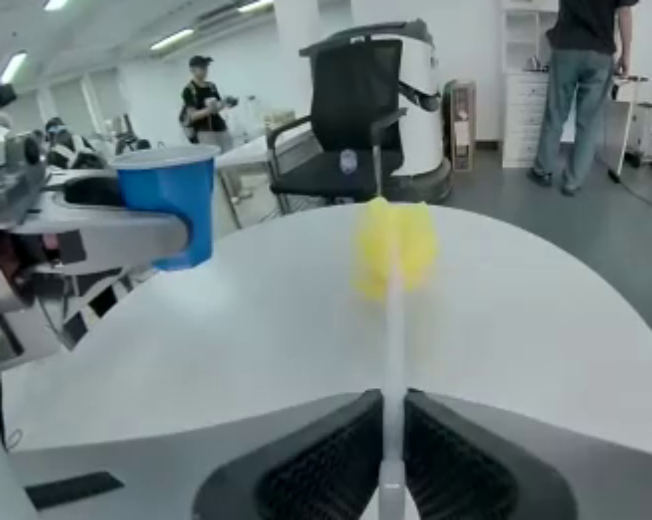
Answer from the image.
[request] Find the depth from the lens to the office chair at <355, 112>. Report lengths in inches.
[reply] 52.8
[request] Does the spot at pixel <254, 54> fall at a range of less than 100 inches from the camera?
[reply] No.
